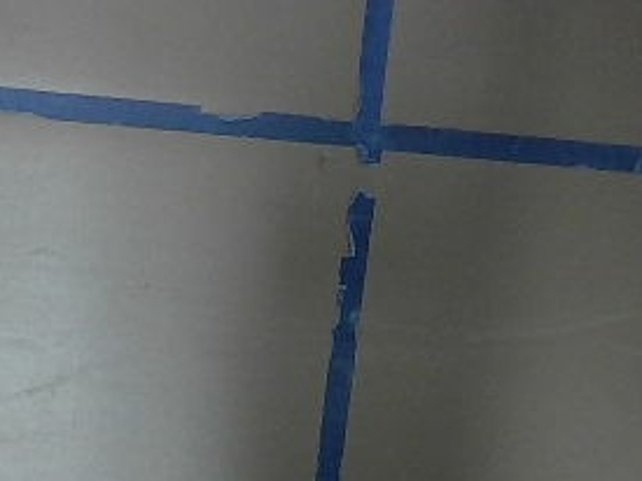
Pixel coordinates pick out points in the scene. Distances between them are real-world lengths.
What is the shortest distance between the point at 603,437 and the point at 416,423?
0.246 ft

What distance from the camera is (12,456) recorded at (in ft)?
1.362

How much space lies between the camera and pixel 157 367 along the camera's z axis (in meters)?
0.418

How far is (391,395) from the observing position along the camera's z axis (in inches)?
16.94

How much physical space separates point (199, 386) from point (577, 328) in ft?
0.489

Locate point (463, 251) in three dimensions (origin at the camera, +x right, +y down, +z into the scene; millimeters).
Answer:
(54, 5, 426)

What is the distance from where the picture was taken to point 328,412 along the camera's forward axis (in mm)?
428

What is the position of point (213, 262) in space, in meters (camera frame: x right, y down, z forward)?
(-0.041, 0.008, 0.416)

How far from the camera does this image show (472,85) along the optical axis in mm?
419

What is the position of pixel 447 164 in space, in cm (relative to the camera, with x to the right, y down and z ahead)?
(4.7, -2.8, 42.2)

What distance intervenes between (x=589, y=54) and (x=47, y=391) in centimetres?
24.1

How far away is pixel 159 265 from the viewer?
41.3cm

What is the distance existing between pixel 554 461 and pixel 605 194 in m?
0.107

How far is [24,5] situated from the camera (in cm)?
39.6

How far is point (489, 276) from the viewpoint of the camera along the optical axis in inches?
16.89

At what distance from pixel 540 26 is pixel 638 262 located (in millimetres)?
98

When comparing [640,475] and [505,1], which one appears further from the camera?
[640,475]

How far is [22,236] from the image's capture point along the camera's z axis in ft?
1.330
